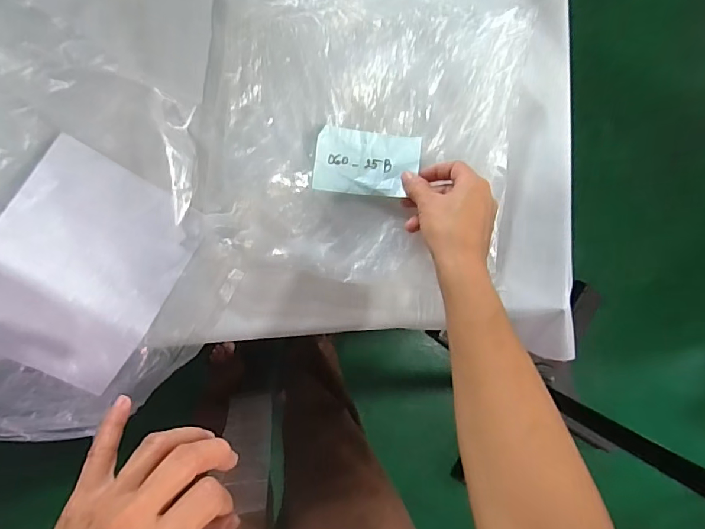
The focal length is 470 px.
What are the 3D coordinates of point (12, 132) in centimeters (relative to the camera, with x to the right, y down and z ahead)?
(-28.7, -11.1, 37.7)

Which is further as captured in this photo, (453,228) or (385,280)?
(385,280)

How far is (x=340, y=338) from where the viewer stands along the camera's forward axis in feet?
4.031

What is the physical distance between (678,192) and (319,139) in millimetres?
1584

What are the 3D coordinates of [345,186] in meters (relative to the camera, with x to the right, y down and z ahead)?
(-0.007, -0.075, 0.450)

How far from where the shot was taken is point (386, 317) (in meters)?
0.474

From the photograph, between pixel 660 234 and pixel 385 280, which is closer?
pixel 385 280

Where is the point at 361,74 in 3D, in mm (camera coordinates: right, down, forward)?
(8, -177, 436)

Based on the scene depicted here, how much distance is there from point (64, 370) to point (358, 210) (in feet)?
1.032

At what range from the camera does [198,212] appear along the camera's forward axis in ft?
1.395

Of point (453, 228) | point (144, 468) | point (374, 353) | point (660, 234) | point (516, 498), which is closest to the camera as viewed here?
point (144, 468)

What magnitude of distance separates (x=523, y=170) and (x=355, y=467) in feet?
1.595

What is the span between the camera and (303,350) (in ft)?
3.330

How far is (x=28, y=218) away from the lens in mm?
380

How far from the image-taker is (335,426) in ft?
2.632

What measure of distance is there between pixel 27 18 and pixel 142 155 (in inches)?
5.30

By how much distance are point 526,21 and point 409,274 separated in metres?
0.254

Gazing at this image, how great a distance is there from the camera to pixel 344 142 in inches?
17.53

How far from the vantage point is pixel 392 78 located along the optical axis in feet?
1.449

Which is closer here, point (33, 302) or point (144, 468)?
point (144, 468)

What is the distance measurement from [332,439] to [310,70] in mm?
590

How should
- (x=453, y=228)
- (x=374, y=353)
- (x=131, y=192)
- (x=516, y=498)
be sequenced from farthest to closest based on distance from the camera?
(x=374, y=353)
(x=131, y=192)
(x=453, y=228)
(x=516, y=498)

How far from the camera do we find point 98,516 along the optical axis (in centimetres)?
22.3
